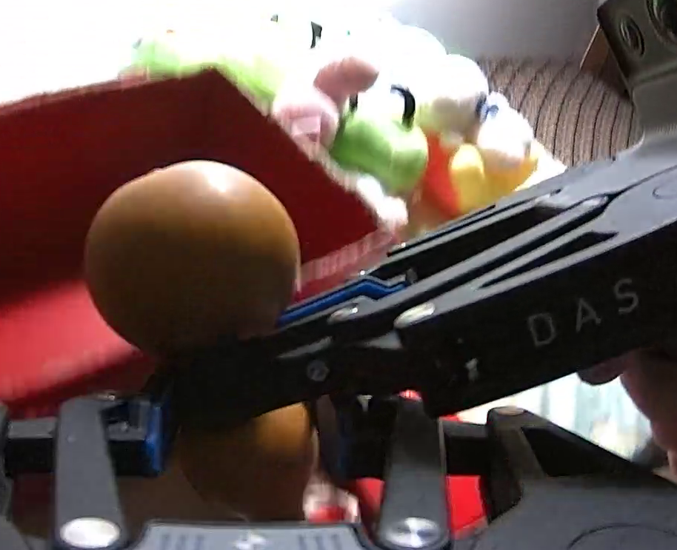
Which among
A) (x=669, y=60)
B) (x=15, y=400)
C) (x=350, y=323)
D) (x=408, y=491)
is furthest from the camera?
(x=15, y=400)

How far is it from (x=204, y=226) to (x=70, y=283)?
299mm

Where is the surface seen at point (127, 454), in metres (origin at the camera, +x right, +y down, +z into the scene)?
(-0.039, 0.035, 0.095)

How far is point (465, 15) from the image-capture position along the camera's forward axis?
3.703 ft

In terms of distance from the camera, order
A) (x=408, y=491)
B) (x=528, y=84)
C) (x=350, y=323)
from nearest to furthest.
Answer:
(x=408, y=491) < (x=350, y=323) < (x=528, y=84)

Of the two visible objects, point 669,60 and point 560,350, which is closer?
point 560,350

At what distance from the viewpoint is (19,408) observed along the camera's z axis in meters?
0.179

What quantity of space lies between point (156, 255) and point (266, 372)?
35 millimetres

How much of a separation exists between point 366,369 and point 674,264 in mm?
59

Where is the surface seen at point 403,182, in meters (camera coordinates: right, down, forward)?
(0.057, -0.079, 0.469)

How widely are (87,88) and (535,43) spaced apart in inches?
53.38

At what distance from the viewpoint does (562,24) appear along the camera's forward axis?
4.467 feet

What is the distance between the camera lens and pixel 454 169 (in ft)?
1.593

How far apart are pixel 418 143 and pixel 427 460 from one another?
0.417 m

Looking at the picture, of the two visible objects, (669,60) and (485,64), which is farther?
(485,64)

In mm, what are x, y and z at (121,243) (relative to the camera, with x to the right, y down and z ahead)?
(-48, -7, 116)

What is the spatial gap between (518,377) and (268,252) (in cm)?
6.2

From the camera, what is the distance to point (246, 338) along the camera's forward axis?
0.122 m

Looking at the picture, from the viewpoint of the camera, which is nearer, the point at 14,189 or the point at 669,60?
the point at 669,60

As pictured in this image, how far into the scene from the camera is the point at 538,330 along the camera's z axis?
0.285ft

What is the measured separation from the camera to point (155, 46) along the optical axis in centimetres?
54.1

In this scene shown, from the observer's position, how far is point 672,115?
139mm

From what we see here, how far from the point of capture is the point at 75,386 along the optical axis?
0.635ft
